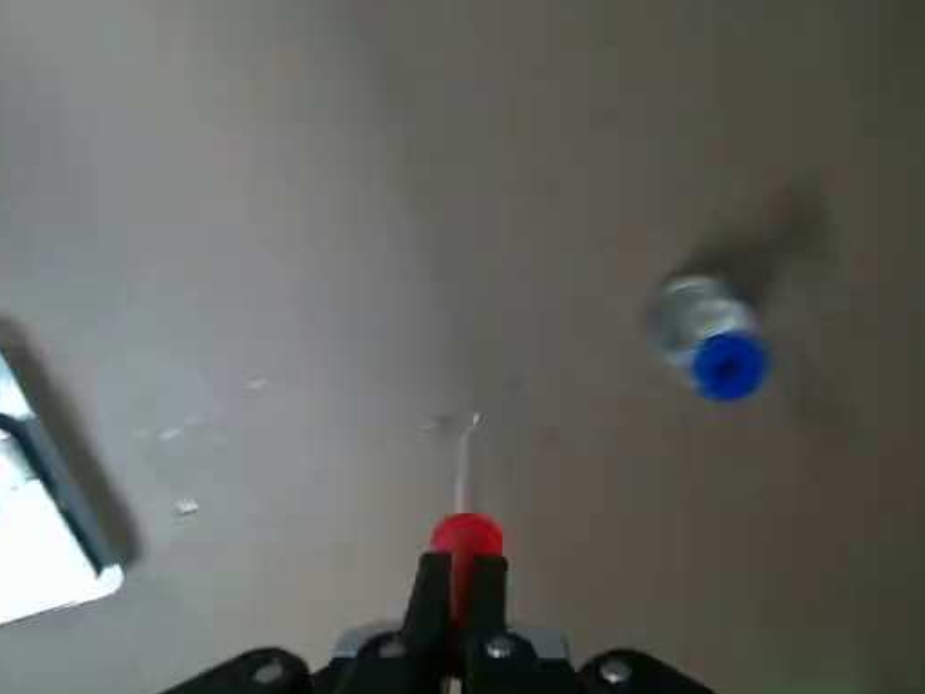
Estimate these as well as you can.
The up/down offset of the red-tipped dropper located at (x=465, y=532) from the tool axis, in the end effector's frame, is 10 millimeters up.
Looking down the gripper's axis, the fingertips are behind the red-tipped dropper located at (x=465, y=532) by 8 millimeters.
